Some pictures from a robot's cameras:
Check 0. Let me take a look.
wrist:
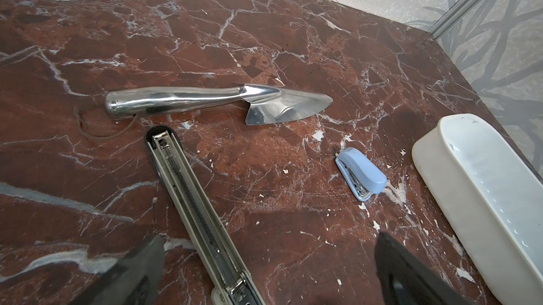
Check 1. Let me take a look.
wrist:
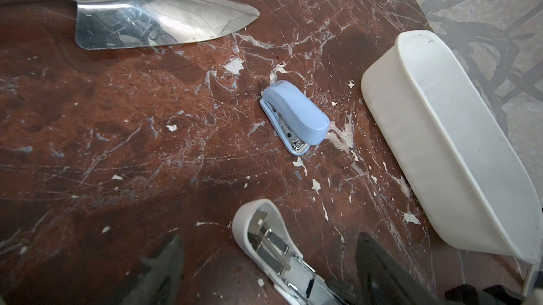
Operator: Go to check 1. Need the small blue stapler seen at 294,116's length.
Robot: 5.8 cm
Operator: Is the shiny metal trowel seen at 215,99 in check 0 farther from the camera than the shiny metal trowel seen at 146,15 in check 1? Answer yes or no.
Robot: yes
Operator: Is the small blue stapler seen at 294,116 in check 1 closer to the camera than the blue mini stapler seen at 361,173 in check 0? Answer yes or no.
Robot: yes
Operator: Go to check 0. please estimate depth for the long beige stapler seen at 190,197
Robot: 18.6 cm
